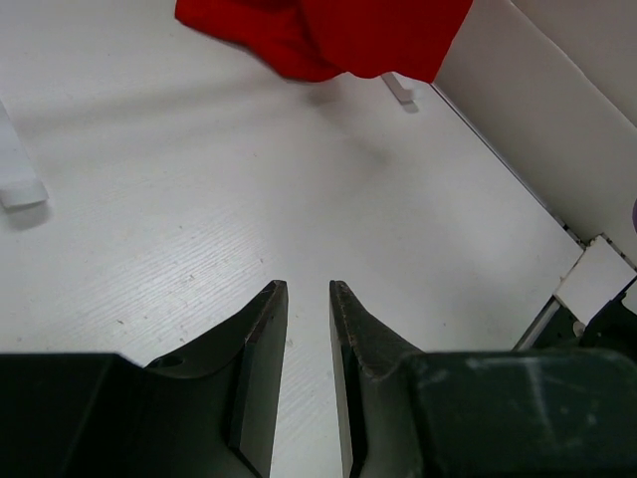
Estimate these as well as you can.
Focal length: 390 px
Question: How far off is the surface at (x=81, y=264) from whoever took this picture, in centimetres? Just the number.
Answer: 32

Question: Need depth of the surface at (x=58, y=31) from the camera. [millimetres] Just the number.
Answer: 422

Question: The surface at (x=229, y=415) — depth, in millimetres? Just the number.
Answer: 62

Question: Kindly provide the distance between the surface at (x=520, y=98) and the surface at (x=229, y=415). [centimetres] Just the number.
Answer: 70

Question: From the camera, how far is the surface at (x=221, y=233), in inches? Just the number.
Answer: 15

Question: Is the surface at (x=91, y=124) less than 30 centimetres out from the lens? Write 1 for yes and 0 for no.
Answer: 0

